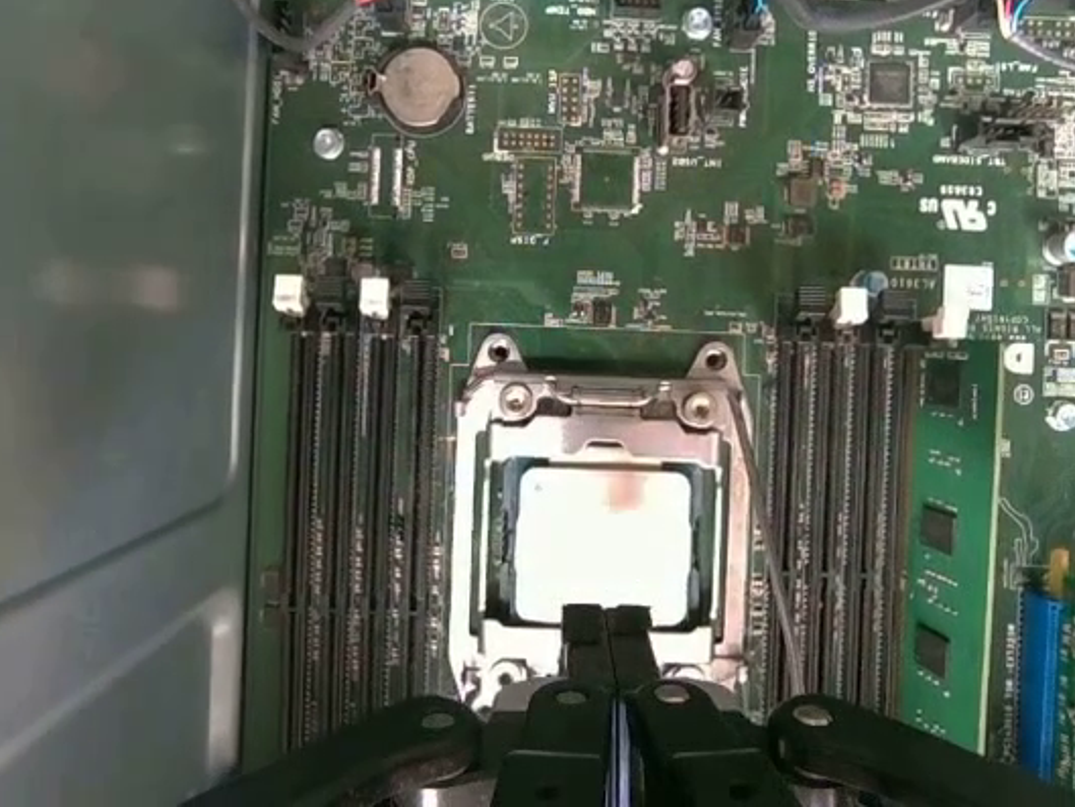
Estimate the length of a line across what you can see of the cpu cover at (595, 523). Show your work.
Physical size ≈ 7.7 cm
Opposite edges: (451, 518), (750, 530)
Size in the image = √((750 - 451)² + (530 - 518)²) = 299 px
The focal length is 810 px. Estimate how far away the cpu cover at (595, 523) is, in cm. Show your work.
Distance from the camera = focal length · physical size / size in the image = 810 · 7.7 / 299 = 20.9 cm
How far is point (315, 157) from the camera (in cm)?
20.9
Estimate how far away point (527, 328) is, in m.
0.209
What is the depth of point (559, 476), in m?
0.200
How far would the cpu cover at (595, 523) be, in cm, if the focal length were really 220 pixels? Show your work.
Distance from the camera = focal length · physical size / size in the image = 220 · 7.7 / 299 = 5.7 cm
